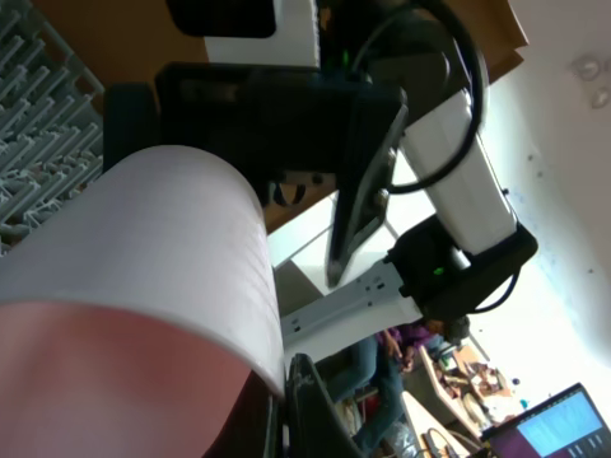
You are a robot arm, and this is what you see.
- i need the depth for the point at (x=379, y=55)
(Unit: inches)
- about 10.0 inches
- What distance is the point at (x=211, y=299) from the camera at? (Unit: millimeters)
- about 79 millimeters
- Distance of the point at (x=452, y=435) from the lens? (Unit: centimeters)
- about 174.3 centimeters
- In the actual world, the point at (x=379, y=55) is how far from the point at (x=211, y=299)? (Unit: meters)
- about 0.221 meters
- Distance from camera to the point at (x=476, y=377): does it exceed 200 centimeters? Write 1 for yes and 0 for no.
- 1
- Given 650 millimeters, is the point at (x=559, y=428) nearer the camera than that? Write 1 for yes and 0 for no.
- 0
